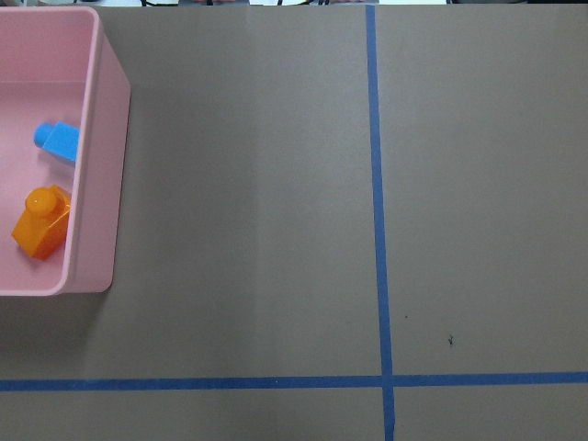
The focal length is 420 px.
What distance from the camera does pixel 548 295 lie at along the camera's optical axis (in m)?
0.40

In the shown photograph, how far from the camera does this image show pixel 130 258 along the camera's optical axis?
16.16 inches

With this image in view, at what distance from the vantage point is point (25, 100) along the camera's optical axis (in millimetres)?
449

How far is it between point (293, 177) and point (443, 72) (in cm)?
20.2

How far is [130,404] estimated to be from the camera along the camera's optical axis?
379mm

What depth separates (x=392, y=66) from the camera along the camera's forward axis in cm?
46.1

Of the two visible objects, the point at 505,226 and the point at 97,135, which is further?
the point at 505,226

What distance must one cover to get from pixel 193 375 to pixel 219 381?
0.079ft

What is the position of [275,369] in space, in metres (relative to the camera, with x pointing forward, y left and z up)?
(0.387, 0.018, -0.137)

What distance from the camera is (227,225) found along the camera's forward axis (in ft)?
1.37

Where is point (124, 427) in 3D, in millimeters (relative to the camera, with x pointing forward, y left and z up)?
(375, 151, -185)

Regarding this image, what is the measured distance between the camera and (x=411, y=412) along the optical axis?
38.0 cm

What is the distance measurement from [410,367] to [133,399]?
251mm

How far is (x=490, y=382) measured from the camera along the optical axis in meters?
0.39

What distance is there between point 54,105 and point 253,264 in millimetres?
272

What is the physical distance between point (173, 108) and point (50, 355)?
266mm

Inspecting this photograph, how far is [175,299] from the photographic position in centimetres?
40.1

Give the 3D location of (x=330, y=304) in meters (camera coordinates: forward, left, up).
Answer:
(0.401, -0.033, -0.081)

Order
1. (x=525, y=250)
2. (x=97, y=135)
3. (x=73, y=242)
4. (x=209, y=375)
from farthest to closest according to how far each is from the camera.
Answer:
(x=525, y=250), (x=209, y=375), (x=97, y=135), (x=73, y=242)

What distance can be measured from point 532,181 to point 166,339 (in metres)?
0.39

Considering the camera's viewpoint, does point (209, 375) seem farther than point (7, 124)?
No

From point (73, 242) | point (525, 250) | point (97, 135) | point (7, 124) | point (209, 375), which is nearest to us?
point (73, 242)

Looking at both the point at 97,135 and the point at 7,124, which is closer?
the point at 97,135
